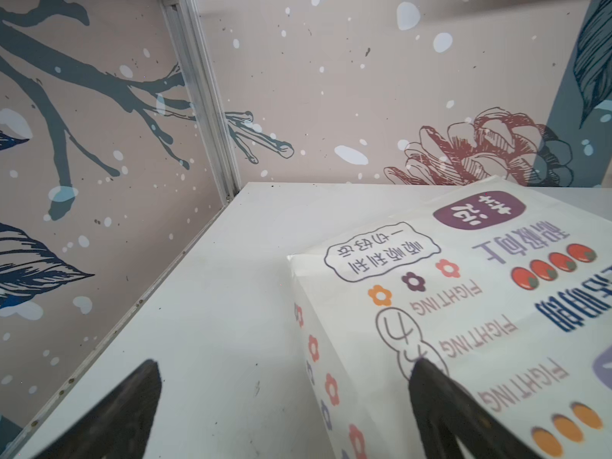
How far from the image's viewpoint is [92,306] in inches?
12.61

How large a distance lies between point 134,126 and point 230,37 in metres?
0.221

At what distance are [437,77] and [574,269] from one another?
338 millimetres

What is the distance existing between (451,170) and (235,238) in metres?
0.386

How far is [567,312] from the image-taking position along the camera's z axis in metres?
0.150

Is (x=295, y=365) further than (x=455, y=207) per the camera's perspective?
Yes

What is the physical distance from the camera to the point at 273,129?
0.506 m

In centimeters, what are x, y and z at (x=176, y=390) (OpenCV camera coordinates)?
(-12.2, 14.2, 23.4)

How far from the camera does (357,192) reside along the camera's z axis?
48.3 cm

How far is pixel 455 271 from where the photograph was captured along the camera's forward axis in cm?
16.7

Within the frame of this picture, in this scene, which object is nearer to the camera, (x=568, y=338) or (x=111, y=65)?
(x=568, y=338)

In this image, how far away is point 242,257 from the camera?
371mm

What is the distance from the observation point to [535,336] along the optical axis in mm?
140

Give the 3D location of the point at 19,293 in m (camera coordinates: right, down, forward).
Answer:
(-0.306, 0.064, 0.248)

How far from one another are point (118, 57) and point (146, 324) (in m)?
0.338

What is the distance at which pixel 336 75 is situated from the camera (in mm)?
432

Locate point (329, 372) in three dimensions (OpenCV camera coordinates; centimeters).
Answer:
(1.2, 7.2, 14.1)

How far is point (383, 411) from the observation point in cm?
11.8

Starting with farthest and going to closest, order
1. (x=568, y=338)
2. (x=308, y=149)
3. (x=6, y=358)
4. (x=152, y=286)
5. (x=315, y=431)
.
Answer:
1. (x=308, y=149)
2. (x=152, y=286)
3. (x=6, y=358)
4. (x=315, y=431)
5. (x=568, y=338)

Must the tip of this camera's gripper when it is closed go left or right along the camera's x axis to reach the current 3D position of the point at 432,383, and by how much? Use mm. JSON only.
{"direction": "right", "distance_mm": 48}

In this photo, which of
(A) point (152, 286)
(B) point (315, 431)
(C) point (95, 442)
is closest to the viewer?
(C) point (95, 442)

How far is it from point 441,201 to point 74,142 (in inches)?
15.91

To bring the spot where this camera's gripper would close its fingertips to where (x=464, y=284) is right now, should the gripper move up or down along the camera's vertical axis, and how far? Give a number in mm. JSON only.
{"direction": "up", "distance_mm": 19}

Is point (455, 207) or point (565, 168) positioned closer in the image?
point (455, 207)

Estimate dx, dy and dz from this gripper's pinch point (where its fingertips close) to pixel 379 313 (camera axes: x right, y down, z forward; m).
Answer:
(0.049, -0.005, 0.053)

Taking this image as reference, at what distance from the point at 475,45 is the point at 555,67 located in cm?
10.5

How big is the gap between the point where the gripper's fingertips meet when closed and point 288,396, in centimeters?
15.7
